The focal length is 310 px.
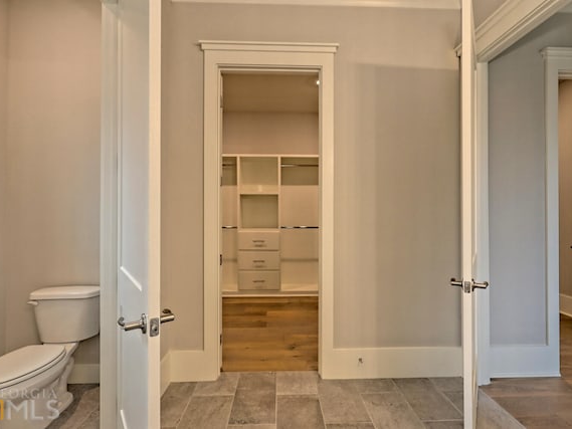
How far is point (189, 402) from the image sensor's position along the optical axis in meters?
2.06

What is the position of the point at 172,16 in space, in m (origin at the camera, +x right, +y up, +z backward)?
(-0.85, 1.49, -2.34)

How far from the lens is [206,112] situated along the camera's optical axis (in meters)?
2.33

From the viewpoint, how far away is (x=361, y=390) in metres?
2.19

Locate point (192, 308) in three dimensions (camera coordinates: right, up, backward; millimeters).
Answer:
(-703, -715, -2341)

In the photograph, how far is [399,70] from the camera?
2389 mm

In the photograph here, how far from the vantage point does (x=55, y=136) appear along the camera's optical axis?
2279mm

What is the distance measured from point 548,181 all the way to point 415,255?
113cm

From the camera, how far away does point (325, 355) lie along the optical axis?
234 centimetres

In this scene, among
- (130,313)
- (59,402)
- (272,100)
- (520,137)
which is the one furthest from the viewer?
(272,100)

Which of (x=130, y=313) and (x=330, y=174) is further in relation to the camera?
(x=330, y=174)

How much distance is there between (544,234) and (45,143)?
12.4 ft

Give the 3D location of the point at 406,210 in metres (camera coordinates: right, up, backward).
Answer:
(0.95, 0.03, -2.40)

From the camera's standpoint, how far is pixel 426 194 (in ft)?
7.90

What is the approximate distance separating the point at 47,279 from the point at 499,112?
3583mm

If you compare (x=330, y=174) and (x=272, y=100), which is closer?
(x=330, y=174)

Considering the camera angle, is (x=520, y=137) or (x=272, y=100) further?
(x=272, y=100)

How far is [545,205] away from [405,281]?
120cm

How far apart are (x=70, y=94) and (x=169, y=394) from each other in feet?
7.39

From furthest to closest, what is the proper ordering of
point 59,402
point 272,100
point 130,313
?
point 272,100 > point 59,402 > point 130,313

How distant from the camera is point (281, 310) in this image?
3988mm

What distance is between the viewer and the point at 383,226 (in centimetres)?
240

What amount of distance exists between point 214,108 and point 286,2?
980 mm
